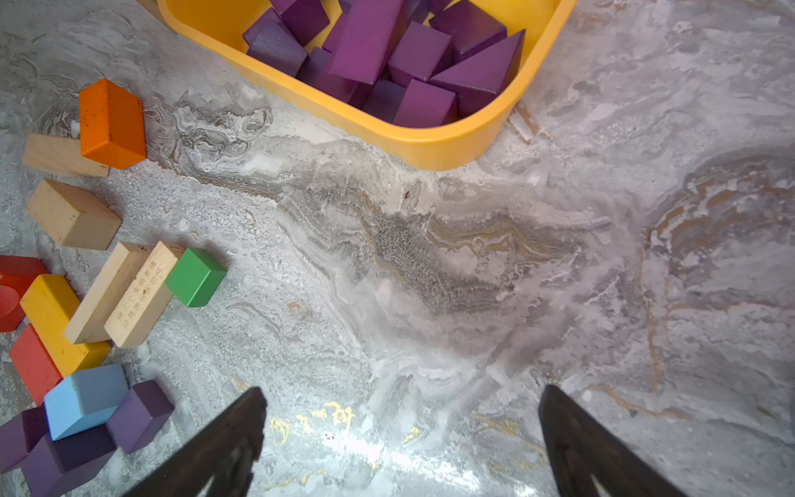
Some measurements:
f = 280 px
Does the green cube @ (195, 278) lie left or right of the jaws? left
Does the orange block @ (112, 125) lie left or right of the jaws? left
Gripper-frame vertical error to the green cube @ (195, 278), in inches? down 0.8 in
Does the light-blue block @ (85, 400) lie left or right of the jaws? left
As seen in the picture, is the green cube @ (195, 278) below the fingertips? no
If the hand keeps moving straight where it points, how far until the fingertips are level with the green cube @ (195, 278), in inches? 4.1 in
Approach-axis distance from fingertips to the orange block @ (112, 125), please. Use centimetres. 17.9 cm
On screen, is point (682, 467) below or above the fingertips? below
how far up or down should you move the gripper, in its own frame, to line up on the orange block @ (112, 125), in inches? up 2.6 in
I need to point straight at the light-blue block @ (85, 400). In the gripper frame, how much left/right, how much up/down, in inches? left 8.4 in, down 3.4 in
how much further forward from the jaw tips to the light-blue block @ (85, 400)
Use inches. 2.4 in
